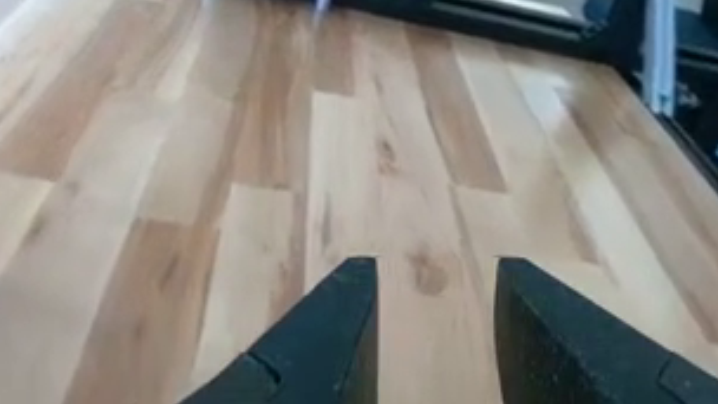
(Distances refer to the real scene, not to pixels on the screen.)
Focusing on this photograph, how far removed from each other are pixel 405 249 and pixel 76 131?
201 millimetres

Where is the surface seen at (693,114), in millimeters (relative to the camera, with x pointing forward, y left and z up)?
(822, -366, 96)

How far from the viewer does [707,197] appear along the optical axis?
57.0 centimetres

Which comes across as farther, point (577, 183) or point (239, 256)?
point (577, 183)

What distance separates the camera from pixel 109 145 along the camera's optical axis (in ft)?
1.444

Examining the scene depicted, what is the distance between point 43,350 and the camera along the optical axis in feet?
1.004

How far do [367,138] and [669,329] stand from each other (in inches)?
8.89

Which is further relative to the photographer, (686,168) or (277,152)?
(686,168)

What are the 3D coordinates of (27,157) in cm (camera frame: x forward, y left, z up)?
(41.2, 17.7, 2.4)

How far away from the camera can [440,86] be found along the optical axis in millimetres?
629

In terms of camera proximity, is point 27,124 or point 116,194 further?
point 27,124

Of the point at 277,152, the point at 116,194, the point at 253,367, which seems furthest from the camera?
the point at 277,152

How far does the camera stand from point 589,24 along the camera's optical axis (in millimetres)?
814

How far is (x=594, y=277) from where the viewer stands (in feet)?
1.450

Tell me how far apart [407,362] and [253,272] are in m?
0.087

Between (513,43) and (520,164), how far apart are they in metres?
0.270

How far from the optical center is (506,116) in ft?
1.994

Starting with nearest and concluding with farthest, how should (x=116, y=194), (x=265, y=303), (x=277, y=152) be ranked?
(x=265, y=303) < (x=116, y=194) < (x=277, y=152)

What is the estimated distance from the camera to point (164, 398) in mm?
301

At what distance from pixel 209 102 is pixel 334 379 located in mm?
462

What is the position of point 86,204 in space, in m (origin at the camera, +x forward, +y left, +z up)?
(0.390, 0.138, -0.001)

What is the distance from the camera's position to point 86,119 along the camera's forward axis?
0.459 metres

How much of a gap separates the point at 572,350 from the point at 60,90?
0.460 m
